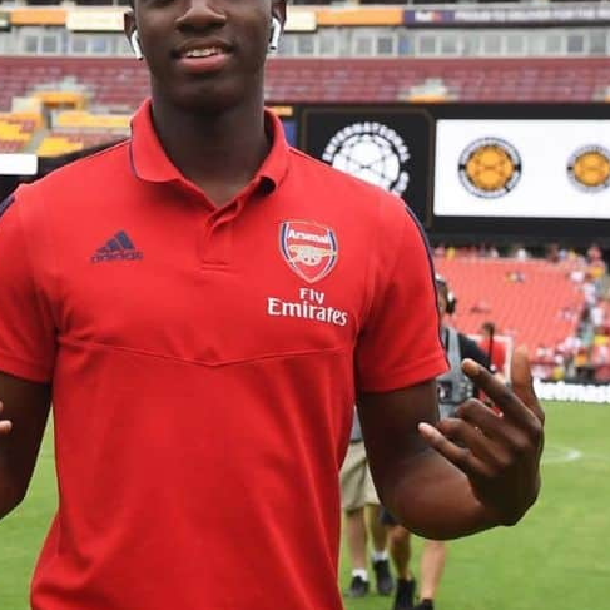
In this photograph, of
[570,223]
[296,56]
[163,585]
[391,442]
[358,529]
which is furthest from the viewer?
[296,56]

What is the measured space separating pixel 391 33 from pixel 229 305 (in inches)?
2417

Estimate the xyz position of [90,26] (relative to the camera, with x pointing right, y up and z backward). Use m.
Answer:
(-9.21, 11.90, -66.39)

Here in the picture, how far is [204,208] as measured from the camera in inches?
95.1

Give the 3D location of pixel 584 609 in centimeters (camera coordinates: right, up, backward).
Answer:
(188, -205, -1016)

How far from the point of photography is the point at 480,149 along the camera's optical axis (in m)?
49.0

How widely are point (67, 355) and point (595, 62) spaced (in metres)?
60.2

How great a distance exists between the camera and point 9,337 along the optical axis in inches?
94.5

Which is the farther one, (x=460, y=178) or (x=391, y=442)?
(x=460, y=178)

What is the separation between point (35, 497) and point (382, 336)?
13.7 metres

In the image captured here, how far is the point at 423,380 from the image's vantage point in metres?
2.58

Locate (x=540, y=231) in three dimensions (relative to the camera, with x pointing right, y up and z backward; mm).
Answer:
(7416, 2308, -48481)

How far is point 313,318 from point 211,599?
460 millimetres

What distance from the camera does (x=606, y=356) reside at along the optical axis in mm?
47054

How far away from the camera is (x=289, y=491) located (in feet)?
7.61

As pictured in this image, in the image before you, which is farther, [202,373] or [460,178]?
[460,178]

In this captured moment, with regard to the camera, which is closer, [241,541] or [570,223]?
[241,541]

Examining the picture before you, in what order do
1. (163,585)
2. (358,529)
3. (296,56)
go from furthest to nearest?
1. (296,56)
2. (358,529)
3. (163,585)

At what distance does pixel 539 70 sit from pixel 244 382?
6034 centimetres

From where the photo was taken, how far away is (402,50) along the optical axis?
205ft

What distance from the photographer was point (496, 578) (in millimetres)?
11464

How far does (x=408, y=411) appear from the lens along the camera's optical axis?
8.51ft

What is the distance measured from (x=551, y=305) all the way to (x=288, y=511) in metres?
48.1
